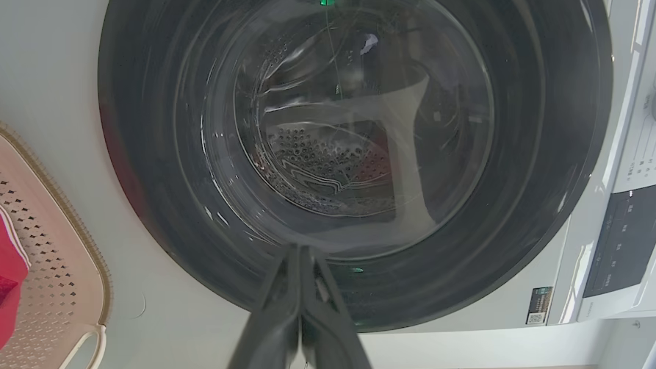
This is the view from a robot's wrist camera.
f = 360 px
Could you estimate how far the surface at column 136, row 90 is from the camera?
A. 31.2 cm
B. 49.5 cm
A
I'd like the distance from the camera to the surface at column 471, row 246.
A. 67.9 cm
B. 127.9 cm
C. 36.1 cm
C
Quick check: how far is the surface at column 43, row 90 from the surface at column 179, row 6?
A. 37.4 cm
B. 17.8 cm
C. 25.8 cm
B
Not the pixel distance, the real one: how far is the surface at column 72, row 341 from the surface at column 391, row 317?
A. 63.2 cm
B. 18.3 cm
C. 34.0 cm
C
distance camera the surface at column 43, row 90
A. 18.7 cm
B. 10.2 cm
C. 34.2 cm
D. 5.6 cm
C
